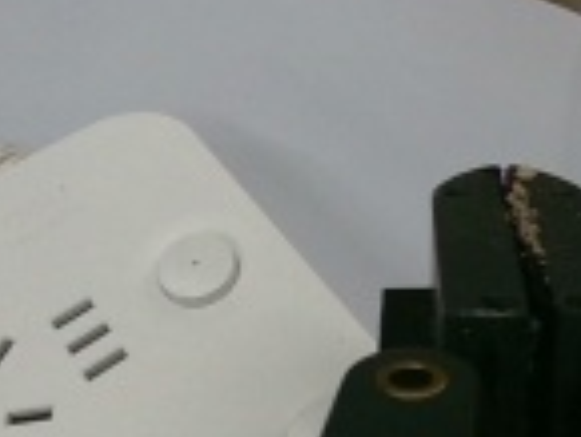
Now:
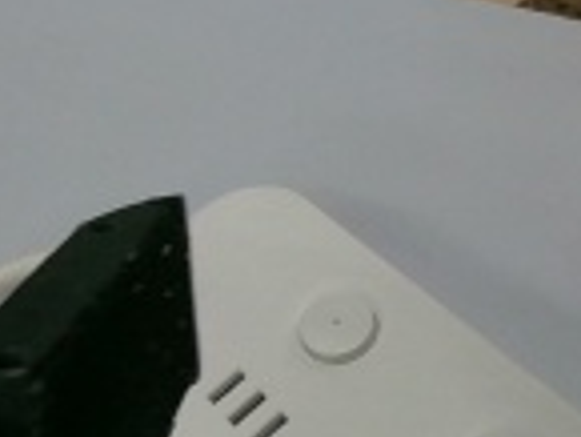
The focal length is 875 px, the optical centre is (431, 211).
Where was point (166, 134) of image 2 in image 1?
[78, 41]
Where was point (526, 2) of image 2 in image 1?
out of view
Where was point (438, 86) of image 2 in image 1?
[367, 36]
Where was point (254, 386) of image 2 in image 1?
[98, 316]
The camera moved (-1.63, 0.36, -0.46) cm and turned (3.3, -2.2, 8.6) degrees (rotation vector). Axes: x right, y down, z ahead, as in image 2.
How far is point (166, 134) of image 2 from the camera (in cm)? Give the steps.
Match in image 1: (78, 41)
Lens distortion: small
Without the rotation = (78, 41) rotated by (-3.3, 2.2, -8.6) degrees = (102, 145)
Disparity in x = 102 - 166 = -64 px
Pixels from centre = 102 - 431 = -329 px
Depth = (focal length * move right - pixels from centre * move ahead) / disparity = (875 * (-1.63) - (-329) * (-0.46)) / (-64) = (-1426.25 - 151.34) / (-64) = -1577.59 / (-64) = 24.6 cm
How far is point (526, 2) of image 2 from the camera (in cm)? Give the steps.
Match in image 1: out of view, so can't triangulate
Estimated depth: about 29.4 cm
